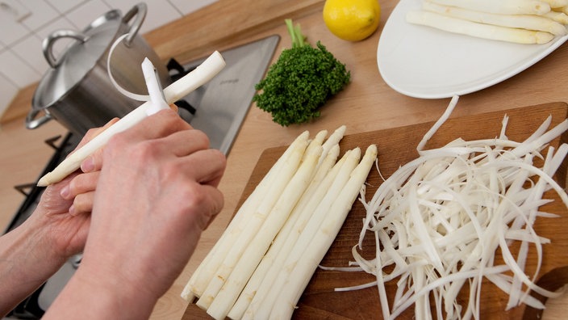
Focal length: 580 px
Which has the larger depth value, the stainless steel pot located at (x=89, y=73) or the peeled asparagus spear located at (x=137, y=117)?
It would be the stainless steel pot.
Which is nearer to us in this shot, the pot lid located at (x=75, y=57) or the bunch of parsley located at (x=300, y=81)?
I'd say the bunch of parsley.
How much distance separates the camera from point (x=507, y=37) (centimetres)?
68.3 cm from the camera.
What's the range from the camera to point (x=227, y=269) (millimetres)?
It's about 666 mm away.
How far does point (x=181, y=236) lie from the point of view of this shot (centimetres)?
Close to 50.0 cm.
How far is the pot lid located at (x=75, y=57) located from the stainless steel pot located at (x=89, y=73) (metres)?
They're about 0.110 m apart.
